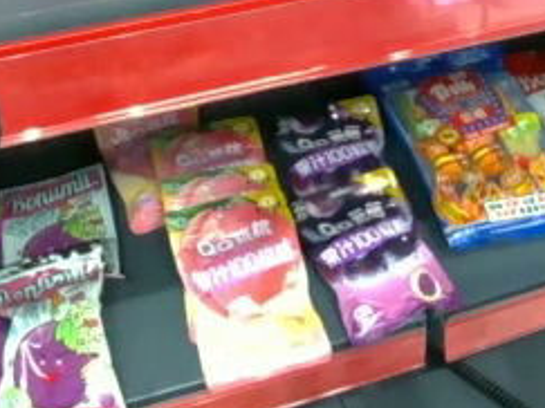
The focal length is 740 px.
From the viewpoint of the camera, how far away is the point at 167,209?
69.8 centimetres

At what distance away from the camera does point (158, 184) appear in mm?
732

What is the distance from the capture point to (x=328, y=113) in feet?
2.611

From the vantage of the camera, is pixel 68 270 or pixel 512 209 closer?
pixel 68 270

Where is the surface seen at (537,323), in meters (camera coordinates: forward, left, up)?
(0.739, -0.253, -0.115)

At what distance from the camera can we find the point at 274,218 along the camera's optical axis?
0.691m

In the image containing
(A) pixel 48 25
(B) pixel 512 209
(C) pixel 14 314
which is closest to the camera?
(A) pixel 48 25

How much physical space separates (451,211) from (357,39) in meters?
0.426

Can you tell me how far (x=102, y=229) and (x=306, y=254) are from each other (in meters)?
0.195

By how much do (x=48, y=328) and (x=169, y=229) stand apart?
0.445 feet

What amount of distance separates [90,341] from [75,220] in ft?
0.436

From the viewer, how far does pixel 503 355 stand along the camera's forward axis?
3.625 feet

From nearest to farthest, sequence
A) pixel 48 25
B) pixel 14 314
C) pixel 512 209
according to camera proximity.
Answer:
1. pixel 48 25
2. pixel 14 314
3. pixel 512 209

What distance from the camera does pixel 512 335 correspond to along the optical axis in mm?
735

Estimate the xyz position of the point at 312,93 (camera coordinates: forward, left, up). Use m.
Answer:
(0.808, -0.042, 0.121)

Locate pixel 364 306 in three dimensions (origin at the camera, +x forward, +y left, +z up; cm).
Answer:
(67.6, -8.0, -9.1)

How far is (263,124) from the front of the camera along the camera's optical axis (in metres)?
0.788

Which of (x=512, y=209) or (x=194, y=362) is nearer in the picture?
(x=194, y=362)

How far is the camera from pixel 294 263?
684 millimetres

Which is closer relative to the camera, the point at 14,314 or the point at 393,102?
the point at 14,314

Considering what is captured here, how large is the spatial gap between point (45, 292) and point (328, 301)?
25.2cm

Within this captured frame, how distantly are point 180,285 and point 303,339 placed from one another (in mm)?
124

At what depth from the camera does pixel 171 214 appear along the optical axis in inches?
27.13
